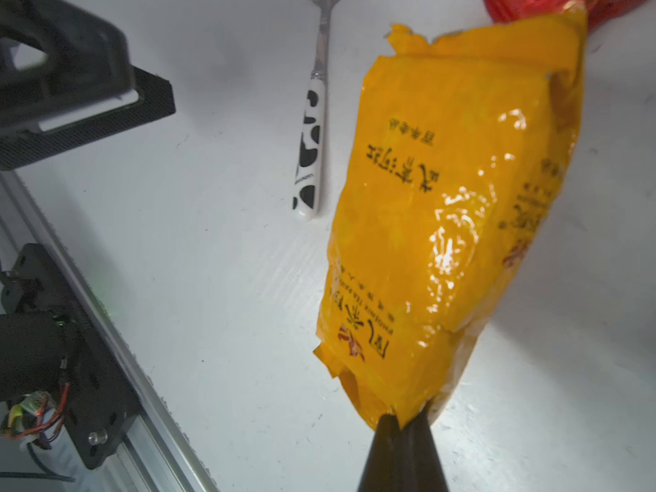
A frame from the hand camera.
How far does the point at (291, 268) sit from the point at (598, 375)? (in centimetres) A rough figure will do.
Estimated: 18 centimetres.
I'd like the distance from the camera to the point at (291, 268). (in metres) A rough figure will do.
Close to 0.22 metres.
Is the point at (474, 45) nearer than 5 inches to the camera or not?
yes
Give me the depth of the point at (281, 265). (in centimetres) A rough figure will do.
I'd say 22 centimetres.
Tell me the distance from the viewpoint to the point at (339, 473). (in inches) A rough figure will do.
Close to 8 inches.
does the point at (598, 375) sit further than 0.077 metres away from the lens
yes
